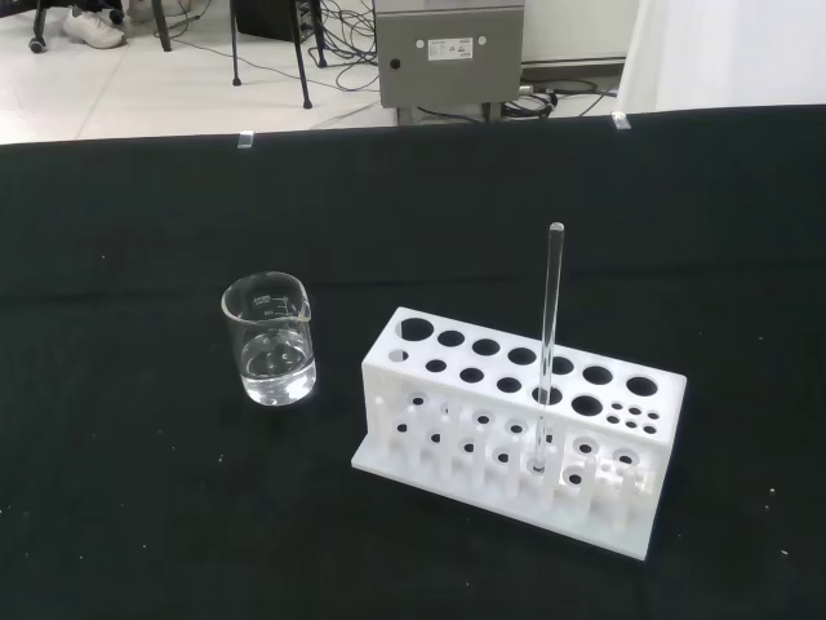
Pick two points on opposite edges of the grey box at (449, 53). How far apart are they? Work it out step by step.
Real size ≈ 46.0 cm
Opposite edges: (378, 53), (522, 53)
Size in the image = 522 - 378 = 144 px
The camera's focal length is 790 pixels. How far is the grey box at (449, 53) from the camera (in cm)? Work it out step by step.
Depth = focal length · real size / size in the image = 790 · 46.0 / 144 = 252.4 cm
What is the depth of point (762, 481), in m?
0.61
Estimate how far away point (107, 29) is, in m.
3.35
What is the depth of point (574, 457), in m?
0.57
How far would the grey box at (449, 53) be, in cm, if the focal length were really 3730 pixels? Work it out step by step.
Depth = focal length · real size / size in the image = 3730 · 46.0 / 144 = 1191.5 cm
